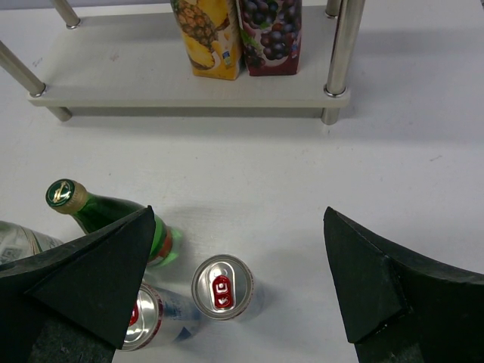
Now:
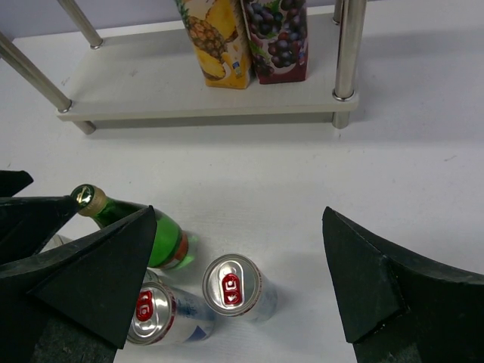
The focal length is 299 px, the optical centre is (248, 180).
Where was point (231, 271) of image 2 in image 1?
[221, 272]
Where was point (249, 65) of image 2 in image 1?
[239, 55]
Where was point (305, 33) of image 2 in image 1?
[300, 25]
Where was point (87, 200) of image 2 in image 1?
[66, 196]
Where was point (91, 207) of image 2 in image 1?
[71, 204]
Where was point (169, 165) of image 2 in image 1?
[152, 157]
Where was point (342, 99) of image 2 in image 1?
[333, 95]
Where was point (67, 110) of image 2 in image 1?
[40, 95]
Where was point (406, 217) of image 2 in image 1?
[392, 216]
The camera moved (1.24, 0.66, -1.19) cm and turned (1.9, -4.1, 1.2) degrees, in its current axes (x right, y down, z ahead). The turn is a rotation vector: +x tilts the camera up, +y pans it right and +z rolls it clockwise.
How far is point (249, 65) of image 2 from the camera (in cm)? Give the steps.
Match in image 1: (239, 55)
Lens distortion: small
Corrected for the turn = (239, 55) rotated by (-1.9, 4.1, -1.2) degrees = (258, 66)
Shift in x = 258 − 249 = 9 px, too small to triangulate
Depth by eye ≈ 43.0 cm
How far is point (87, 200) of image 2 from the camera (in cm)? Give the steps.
Match in image 1: (66, 196)
Lens distortion: small
Corrected for the turn = (66, 196) rotated by (-1.9, 4.1, -1.2) degrees = (94, 209)
Shift in y = 209 − 200 = 9 px, too small to triangulate
Depth by eye ≈ 25.8 cm
